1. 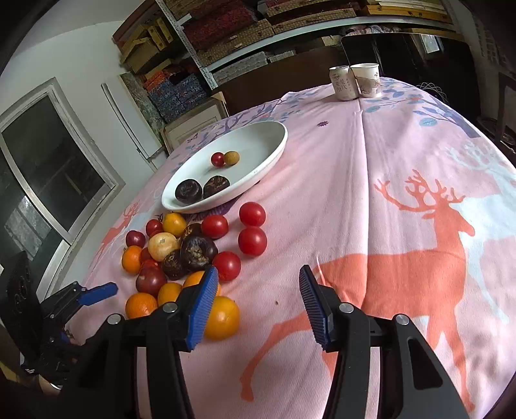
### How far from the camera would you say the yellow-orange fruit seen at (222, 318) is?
13.4 cm

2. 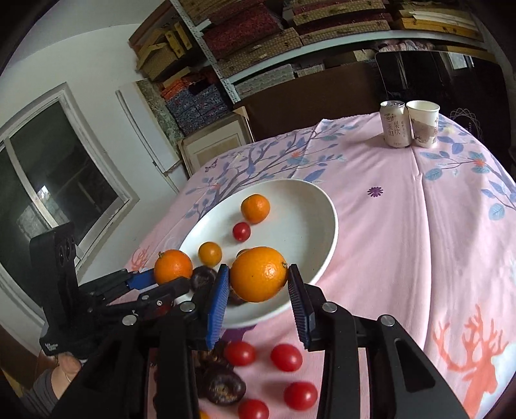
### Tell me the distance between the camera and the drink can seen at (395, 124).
28.6 cm

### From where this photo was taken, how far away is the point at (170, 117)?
142.2 cm

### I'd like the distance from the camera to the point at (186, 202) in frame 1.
31.0 cm

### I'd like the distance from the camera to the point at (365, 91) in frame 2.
81.0 cm

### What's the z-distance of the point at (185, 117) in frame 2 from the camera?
141.5 cm

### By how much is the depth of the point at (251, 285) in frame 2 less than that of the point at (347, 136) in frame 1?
16.0 cm

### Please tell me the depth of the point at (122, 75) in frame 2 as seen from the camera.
98.4 cm

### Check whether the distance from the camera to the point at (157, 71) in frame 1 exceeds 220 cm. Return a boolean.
false

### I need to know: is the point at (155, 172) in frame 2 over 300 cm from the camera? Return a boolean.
false

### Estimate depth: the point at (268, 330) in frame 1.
13.4 cm

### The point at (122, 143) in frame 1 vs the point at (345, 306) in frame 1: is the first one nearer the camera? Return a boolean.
false

